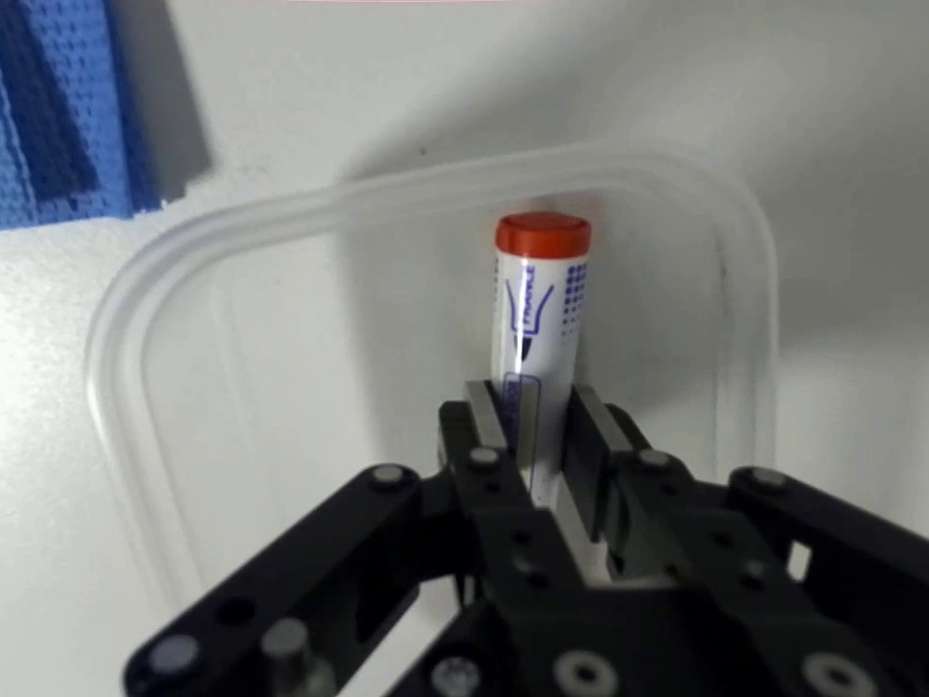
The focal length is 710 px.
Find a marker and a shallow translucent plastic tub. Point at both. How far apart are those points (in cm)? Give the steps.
Marker: pixel (540, 238), depth: about 15.0 cm
Shallow translucent plastic tub: pixel (290, 330), depth: about 19.2 cm
Difference in the image plane: about 6.3 cm
Depth difference = 19.2 - 15.0 = 4.2 cm
Straight-line distance = sqrt(difference in the image plane^2 + depth difference^2) = sqrt(6.3^2 + 4.2^2) = 7.6 cm
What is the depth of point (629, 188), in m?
0.17
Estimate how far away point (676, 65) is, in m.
0.16
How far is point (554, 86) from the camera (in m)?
0.16
